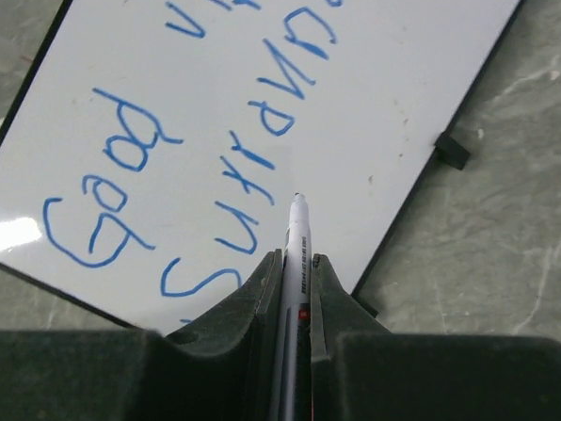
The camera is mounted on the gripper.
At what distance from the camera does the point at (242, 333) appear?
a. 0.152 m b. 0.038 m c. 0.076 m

c

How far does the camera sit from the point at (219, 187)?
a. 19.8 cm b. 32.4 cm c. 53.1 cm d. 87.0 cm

b

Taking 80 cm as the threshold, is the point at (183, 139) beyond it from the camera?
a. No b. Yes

a

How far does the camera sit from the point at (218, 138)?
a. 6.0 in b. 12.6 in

b

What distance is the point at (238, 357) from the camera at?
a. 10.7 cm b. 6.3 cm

b

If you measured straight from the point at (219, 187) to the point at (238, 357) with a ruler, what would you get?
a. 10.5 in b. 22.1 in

a

